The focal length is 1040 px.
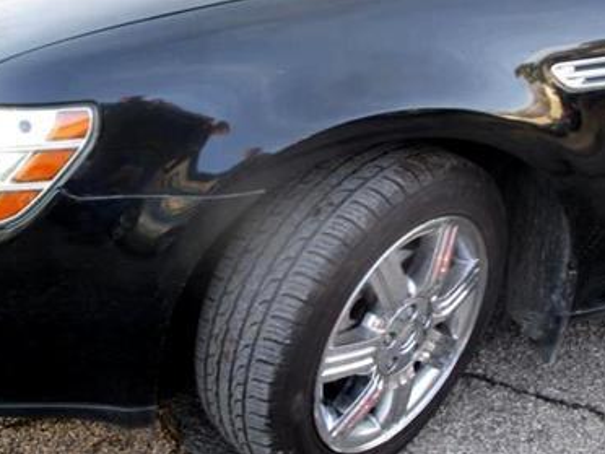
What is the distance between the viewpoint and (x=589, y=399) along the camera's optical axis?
2665mm

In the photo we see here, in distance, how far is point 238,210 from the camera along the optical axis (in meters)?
1.91

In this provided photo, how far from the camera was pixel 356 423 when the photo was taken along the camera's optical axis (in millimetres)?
2284

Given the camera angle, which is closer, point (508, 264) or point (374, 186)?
point (374, 186)

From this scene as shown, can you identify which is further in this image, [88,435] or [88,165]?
[88,435]

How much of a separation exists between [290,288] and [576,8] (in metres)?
0.83

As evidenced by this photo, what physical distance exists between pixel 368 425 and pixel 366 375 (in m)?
0.13

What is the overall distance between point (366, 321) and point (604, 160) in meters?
0.61

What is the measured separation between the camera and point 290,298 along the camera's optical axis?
1977mm

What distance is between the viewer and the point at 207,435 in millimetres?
2465

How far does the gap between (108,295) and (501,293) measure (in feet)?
4.15

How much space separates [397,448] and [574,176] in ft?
2.42

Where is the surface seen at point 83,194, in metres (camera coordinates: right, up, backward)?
(-0.38, 0.06, -1.81)

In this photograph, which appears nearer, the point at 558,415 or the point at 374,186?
the point at 374,186

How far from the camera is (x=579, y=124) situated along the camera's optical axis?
84.3 inches

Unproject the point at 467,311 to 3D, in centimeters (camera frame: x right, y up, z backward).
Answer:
(38, -20, -240)

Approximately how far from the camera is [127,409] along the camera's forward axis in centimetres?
206

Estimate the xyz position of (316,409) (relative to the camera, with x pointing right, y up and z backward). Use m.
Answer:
(0.03, -0.38, -2.14)

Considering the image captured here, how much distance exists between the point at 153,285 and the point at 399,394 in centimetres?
72

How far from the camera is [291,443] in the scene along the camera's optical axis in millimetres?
2130

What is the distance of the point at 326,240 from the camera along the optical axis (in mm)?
1986
